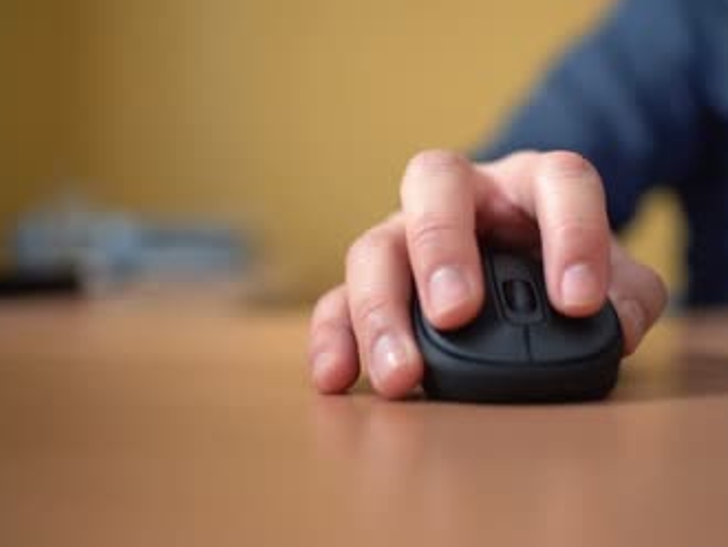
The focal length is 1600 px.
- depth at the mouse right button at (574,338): 0.477m
